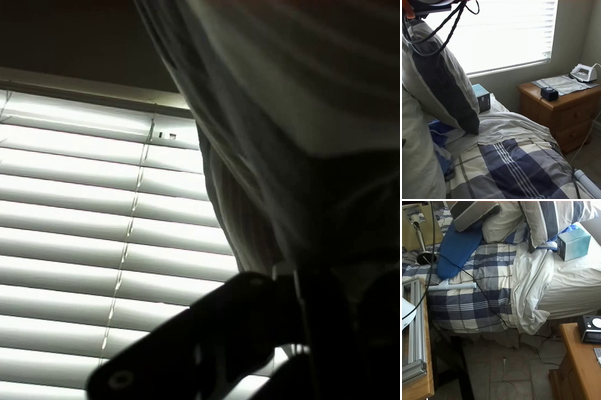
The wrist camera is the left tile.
Where along the depth axis is pixel [70, 373], counting from the camera? No need to be exact. 64 cm.
Straight-line distance, pixel [82, 64] to pixel [70, 373]? No need to be exact. roughly 51 cm
How far away does pixel [23, 132] sit from the point where this was shot? No need to be exact. 74 cm.
Compare pixel [27, 94] with pixel [288, 276]: which one is closer to the camera? pixel [288, 276]
Could you estimate how far pixel [239, 379] is from the camera? No need to be exact. It's 11 cm away.
Pixel [174, 136] is how far from pixel [288, 276]? No need to be exact. About 64 cm.
In three-dimensional space, how far apart are pixel [27, 94] and pixel [23, 132]? No need to be exact. I get 7 cm.
Looking at this photo, what's the depth of pixel [82, 64]? No need to be exact. About 75 cm.
